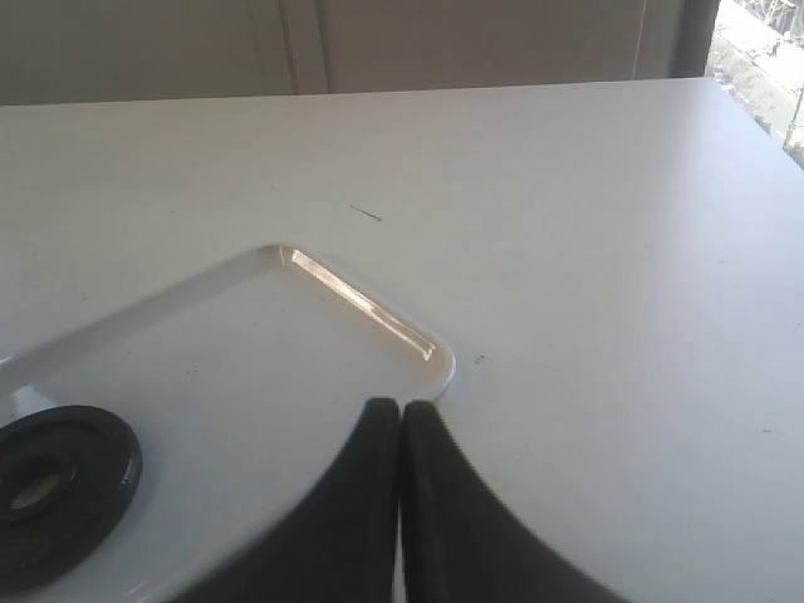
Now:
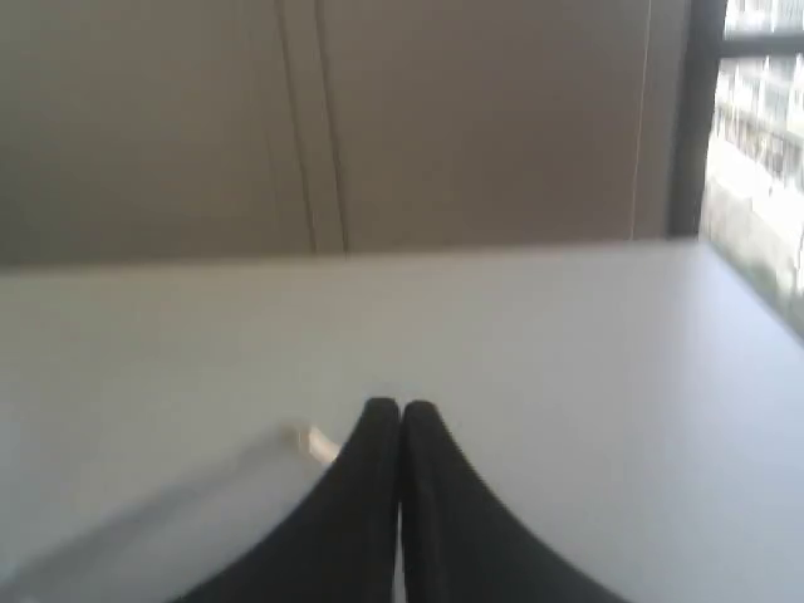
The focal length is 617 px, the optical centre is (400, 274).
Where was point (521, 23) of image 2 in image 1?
out of view
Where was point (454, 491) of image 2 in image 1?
on the gripper
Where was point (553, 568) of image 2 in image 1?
on the gripper
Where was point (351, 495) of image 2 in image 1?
on the gripper
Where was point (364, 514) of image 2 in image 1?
on the gripper
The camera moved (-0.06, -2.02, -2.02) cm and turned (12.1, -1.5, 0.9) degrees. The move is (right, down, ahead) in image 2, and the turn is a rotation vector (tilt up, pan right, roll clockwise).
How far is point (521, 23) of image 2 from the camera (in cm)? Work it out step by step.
Match in image 1: out of view, so can't triangulate
Depth ≈ 65.2 cm
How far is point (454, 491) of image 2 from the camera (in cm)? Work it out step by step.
Match in image 1: it moves with the camera, so can't triangulate
Depth ≈ 8.3 cm
